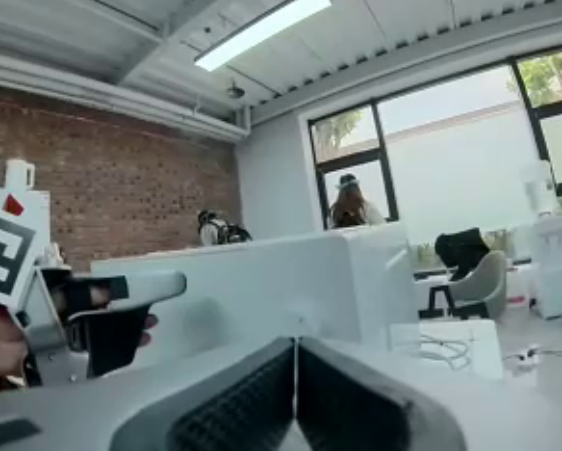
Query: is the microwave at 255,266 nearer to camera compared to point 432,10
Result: Yes
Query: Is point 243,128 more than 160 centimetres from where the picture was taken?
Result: Yes
